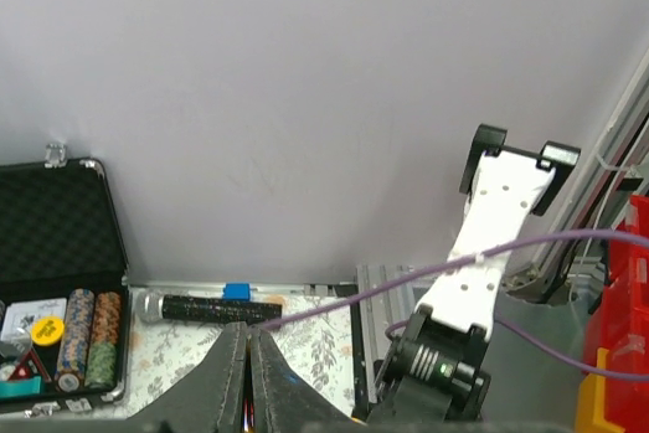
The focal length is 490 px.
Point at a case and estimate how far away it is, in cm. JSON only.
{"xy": [13, 233], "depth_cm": 72.9}
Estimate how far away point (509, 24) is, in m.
0.53
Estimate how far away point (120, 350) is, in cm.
70.5
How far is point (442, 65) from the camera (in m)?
0.57
